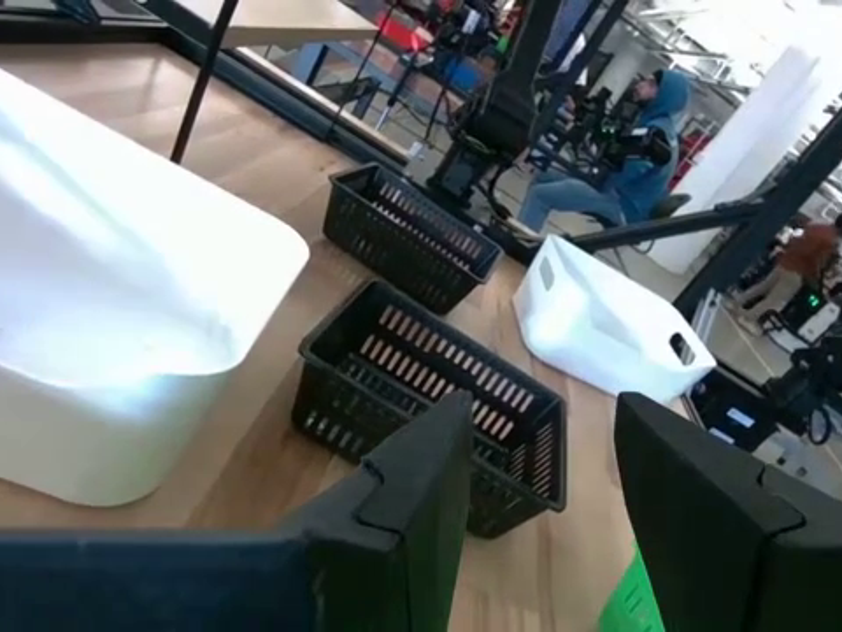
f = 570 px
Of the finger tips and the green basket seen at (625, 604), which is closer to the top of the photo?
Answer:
The finger tips.
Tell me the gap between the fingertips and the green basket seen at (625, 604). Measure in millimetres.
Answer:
236 millimetres.
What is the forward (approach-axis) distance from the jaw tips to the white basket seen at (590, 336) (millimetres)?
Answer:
414 millimetres.
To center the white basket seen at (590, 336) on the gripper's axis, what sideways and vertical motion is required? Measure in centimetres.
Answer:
7.3 centimetres right; 14.6 centimetres down.
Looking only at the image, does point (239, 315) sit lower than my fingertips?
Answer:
No.
